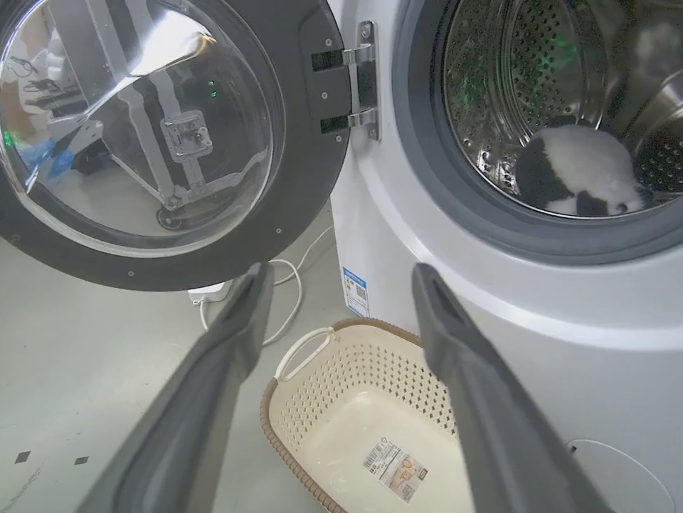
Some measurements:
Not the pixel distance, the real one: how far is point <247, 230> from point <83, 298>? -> ~0.770 m.
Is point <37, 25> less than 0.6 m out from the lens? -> Yes.
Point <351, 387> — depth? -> ~0.601 m.
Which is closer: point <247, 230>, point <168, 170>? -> Point <168, 170>.
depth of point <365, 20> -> ~0.405 m.
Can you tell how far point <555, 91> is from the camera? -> ~0.587 m.
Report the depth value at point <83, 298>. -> ~0.937 m.
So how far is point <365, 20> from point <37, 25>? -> ~0.331 m.
